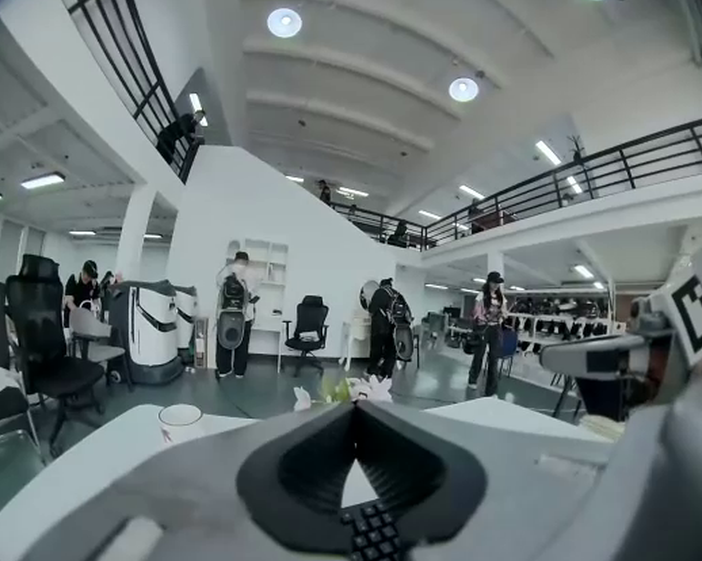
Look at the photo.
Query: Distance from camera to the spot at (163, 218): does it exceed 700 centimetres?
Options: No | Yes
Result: No
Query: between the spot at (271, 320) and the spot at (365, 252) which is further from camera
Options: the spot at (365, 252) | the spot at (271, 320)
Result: the spot at (365, 252)
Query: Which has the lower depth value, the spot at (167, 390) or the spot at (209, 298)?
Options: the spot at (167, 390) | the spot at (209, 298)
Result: the spot at (167, 390)
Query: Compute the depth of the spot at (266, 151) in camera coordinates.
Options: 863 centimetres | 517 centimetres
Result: 517 centimetres
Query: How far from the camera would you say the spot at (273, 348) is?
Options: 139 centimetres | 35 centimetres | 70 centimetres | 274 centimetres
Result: 274 centimetres
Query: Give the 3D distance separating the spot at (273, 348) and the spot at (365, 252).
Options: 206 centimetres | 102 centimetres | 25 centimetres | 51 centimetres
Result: 206 centimetres
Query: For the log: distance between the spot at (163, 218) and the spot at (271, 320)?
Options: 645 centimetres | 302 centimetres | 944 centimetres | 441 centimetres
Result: 302 centimetres
